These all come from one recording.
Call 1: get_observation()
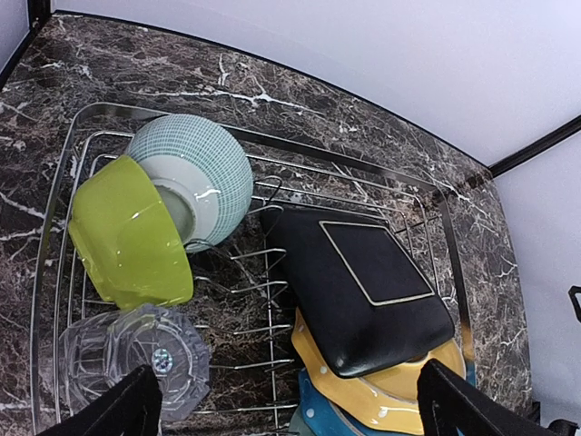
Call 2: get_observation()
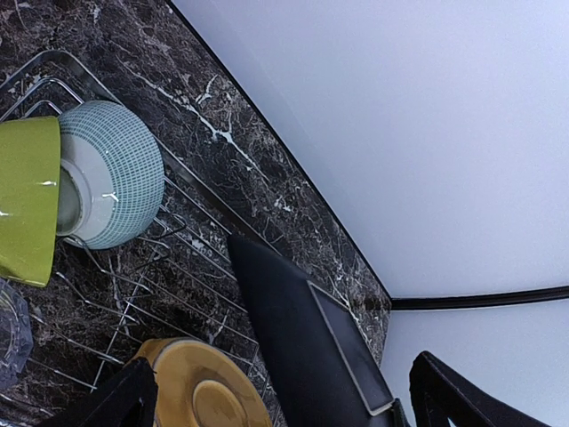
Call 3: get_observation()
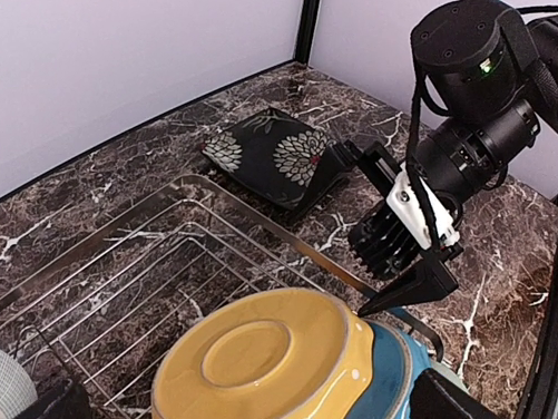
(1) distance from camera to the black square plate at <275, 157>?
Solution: Around 0.595 m.
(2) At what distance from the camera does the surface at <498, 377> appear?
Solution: Around 0.386 m.
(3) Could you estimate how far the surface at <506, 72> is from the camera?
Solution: Around 0.191 m.
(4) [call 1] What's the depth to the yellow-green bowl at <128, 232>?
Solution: Around 0.154 m.
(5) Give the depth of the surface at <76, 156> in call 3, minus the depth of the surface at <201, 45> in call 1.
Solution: 0.155 m.
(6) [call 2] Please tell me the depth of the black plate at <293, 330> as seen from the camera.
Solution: Around 0.154 m.
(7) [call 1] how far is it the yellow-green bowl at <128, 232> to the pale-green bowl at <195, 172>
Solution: Around 0.060 m.
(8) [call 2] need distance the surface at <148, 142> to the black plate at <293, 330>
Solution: Around 0.149 m.
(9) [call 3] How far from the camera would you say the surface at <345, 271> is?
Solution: Around 0.474 m.
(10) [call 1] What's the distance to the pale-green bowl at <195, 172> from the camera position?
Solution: Around 0.192 m.
